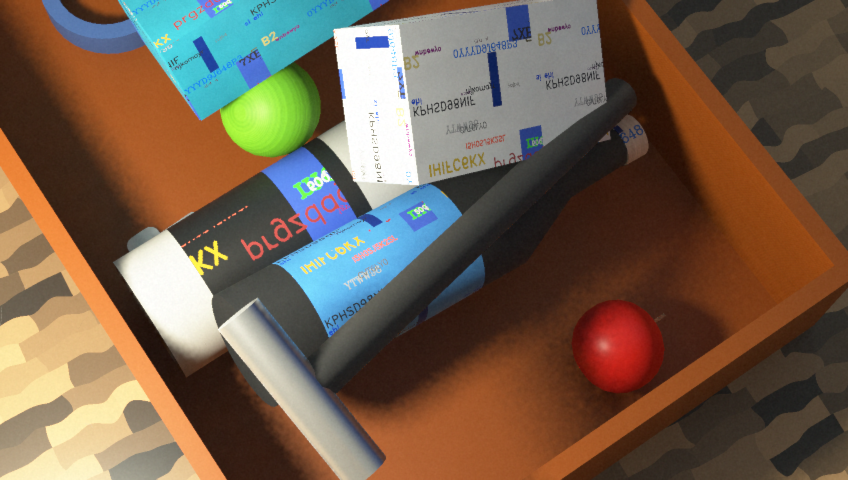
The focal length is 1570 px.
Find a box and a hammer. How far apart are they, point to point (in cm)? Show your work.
Box: at (466, 87), depth ≈ 92.2 cm
Hammer: at (401, 300), depth ≈ 87.1 cm
Gap in the image plane ≈ 12.9 cm
Depth gap = 92.2 - 87.1 = 5.1 cm
Distance = sqrt(gap in the image plane^2 + depth gap^2) = sqrt(12.9^2 + 5.1^2) = 13.9 cm
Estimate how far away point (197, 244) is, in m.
0.98
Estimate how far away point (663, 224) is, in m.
1.08
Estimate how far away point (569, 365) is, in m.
1.05
